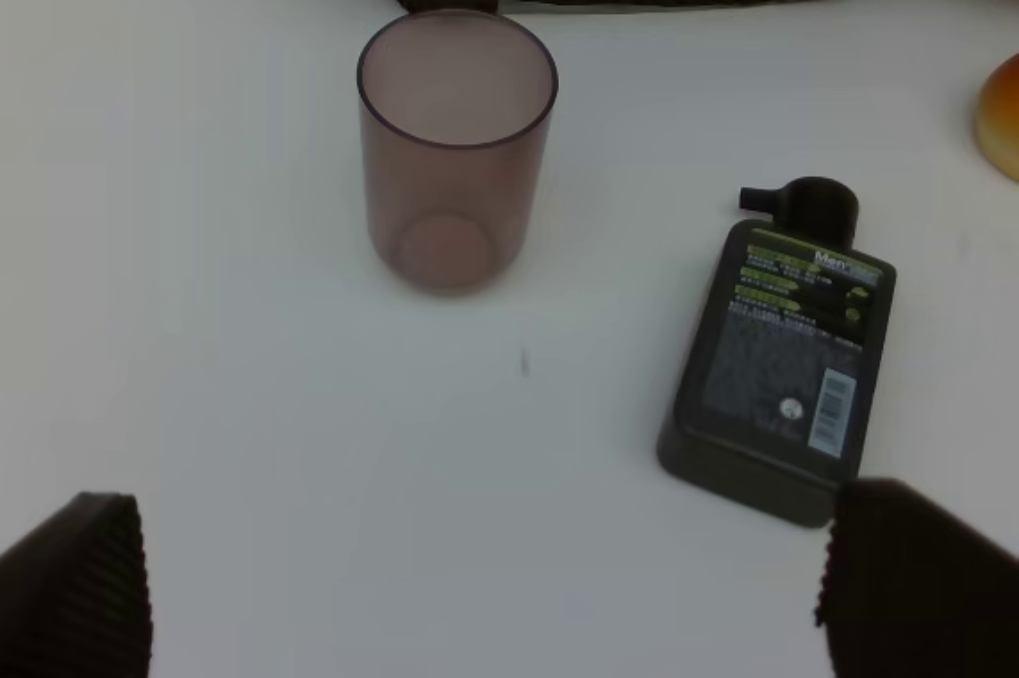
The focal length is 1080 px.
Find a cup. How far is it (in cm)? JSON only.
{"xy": [455, 152], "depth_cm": 35.4}
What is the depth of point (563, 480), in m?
0.395
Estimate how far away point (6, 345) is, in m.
0.414
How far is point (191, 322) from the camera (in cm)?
42.4
